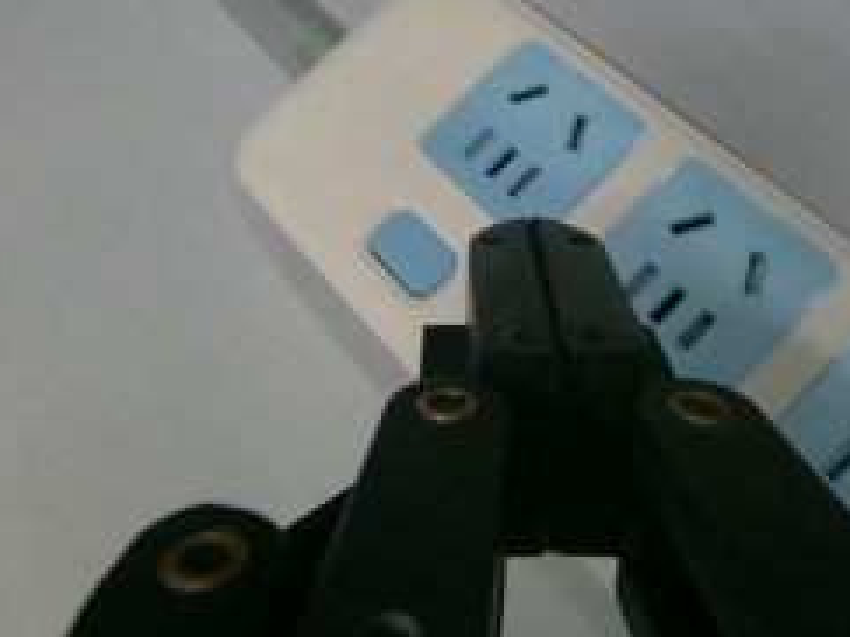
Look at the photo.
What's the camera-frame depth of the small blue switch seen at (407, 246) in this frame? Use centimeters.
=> 14.8 centimeters.
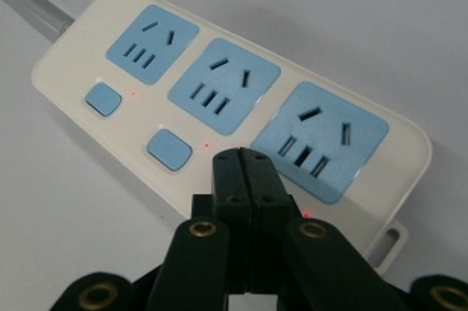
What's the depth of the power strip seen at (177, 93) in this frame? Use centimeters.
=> 13.2 centimeters.
